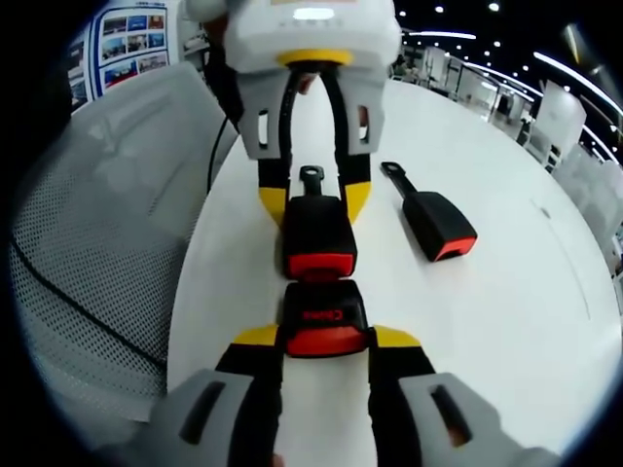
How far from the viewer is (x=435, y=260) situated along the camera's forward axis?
15.6cm

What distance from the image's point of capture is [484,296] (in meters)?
0.14

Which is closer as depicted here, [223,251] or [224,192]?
[223,251]

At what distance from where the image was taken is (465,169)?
10.93 inches

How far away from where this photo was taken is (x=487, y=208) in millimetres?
215

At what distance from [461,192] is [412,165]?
0.271ft

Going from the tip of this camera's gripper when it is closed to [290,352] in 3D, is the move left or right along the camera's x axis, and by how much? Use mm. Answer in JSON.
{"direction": "left", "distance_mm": 20}

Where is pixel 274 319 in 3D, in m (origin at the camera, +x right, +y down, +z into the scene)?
(-0.031, 0.057, 0.133)

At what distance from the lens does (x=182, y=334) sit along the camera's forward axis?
0.12 metres

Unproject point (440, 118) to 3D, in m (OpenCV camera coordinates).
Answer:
(0.388, -0.379, 0.487)

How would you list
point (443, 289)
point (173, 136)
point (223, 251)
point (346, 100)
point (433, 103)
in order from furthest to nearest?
point (433, 103), point (173, 136), point (223, 251), point (443, 289), point (346, 100)

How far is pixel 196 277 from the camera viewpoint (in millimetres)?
150

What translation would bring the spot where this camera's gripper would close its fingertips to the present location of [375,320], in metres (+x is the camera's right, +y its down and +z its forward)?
(0.036, -0.004, 0.007)

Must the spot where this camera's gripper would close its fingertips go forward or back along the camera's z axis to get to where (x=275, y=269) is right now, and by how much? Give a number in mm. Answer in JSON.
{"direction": "forward", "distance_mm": 33}

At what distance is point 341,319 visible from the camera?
0.353 feet

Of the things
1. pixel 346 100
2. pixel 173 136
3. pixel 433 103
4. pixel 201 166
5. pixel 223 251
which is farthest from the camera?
pixel 433 103

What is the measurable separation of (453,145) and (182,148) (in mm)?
496

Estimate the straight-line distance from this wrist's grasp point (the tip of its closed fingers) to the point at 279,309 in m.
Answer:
0.04

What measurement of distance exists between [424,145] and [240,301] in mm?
381

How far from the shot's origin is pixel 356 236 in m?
0.18

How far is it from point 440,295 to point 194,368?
0.20 m

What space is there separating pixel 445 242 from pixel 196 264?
210 millimetres

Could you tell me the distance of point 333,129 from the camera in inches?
13.23

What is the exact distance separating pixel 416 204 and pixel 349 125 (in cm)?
10.0

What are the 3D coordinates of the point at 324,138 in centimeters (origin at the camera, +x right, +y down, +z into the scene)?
(1.1, -16.1, 30.8)

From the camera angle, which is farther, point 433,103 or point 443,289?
point 433,103

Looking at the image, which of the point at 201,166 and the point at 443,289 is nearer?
the point at 443,289
